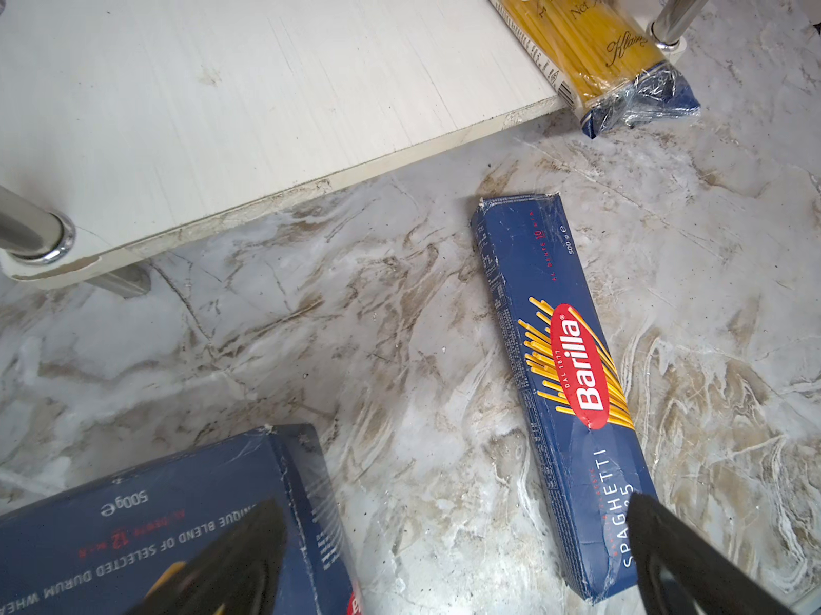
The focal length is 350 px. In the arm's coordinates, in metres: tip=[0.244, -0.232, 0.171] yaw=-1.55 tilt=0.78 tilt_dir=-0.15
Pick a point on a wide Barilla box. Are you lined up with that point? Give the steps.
Wide Barilla box: at (582, 428)
Where the gripper would land if lowered straight down: (420, 463)
Gap right in the image ≈ 0.103 m
Gap up in the image ≈ 0.023 m
Image right, in the arm's axes = (cos(yaw), sin(yaw)) = (cos(-1.55), sin(-1.55)) = (0.021, -1.000)
Image up, in the arm's axes = (-sin(yaw), cos(yaw)) = (1.000, 0.021)
Move = gap right × image right + gap up × image up = 0.103 × (0.021, -1.000) + 0.023 × (1.000, 0.021) = (0.025, -0.103) m
New position = tip + move = (0.244, -0.232) + (0.025, -0.103) = (0.269, -0.335) m
Distance to move = √(0.025² + (-0.103)²) = 0.106 m
Lined up (within 0.02 m)? 0.106 ≥ 0.02, so no
